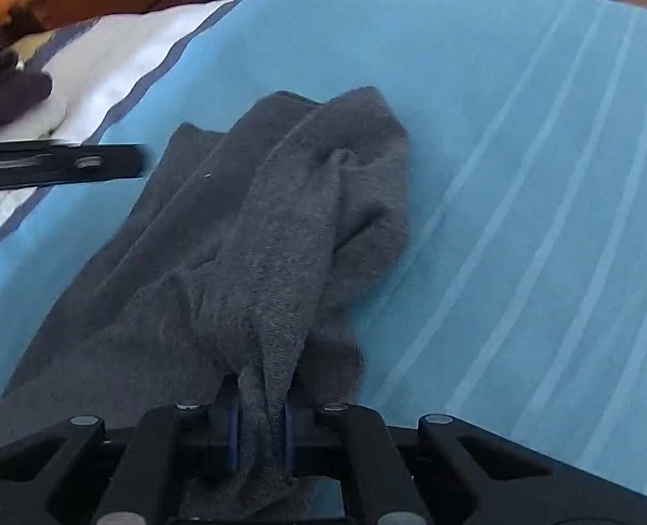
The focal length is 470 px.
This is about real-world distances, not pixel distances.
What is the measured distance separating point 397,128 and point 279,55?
17.6cm

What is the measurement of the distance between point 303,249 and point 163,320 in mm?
61

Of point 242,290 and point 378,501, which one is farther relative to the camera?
point 242,290

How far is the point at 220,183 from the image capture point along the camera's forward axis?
0.662ft

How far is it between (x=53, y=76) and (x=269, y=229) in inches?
20.54

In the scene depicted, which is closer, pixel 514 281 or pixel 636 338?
pixel 636 338

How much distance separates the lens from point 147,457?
69 millimetres

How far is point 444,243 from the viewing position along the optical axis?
7.25 inches

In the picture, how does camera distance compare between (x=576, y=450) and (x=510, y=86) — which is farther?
(x=510, y=86)

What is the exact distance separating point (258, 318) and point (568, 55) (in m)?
0.23

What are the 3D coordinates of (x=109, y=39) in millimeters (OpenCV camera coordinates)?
(-267, -296, 523)

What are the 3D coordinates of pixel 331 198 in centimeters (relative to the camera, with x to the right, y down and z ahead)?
(0.3, -2.2, 16.5)

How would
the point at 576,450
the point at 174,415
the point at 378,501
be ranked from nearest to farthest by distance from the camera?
the point at 378,501, the point at 174,415, the point at 576,450

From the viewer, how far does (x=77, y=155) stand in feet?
0.59

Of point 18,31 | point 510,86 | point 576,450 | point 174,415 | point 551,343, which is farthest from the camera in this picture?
point 18,31

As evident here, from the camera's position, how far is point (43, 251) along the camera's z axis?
0.987ft

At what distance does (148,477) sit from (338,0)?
38.8 cm

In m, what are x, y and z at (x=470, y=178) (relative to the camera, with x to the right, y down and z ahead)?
(0.065, -0.037, 0.199)

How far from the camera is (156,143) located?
0.32 metres

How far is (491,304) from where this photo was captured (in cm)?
16.2

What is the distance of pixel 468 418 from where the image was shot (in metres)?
0.14

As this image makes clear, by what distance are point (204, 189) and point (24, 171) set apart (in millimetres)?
78

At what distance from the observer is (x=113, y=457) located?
0.07 metres
